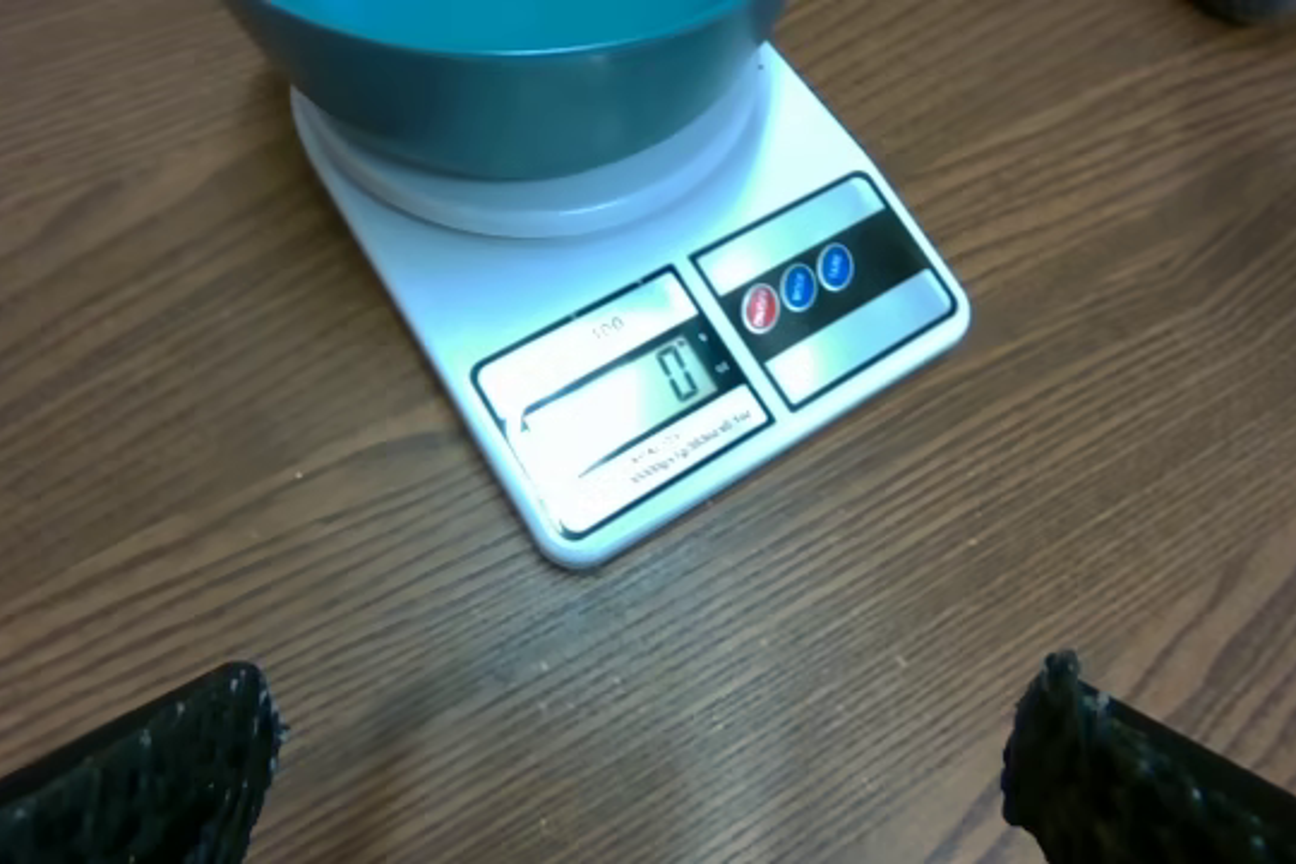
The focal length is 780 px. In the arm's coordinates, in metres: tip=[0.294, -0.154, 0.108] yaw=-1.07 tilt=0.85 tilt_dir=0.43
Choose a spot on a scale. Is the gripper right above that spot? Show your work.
Scale: at (663, 303)
Going straight down, the gripper lands at: (615, 735)
Offset right in the image: about 0.009 m
Offset up in the image: about 0.117 m
Image right, in the arm's axes = (cos(yaw), sin(yaw)) = (cos(-1.07), sin(-1.07)) = (0.480, -0.877)
Image up, in the arm's axes = (-sin(yaw), cos(yaw)) = (0.877, 0.480)
Move = offset right * image right + offset up * image up = 0.009 * (0.480, -0.877) + 0.117 * (0.877, 0.480) = (0.107, 0.048) m
New position = tip + move = (0.294, -0.154) + (0.107, 0.048) = (0.401, -0.106) m
Distance to move = sqrt(0.107^2 + 0.048^2) = 0.117 m
Lined up (within 0.02 m)? 0.117 >= 0.02, so no
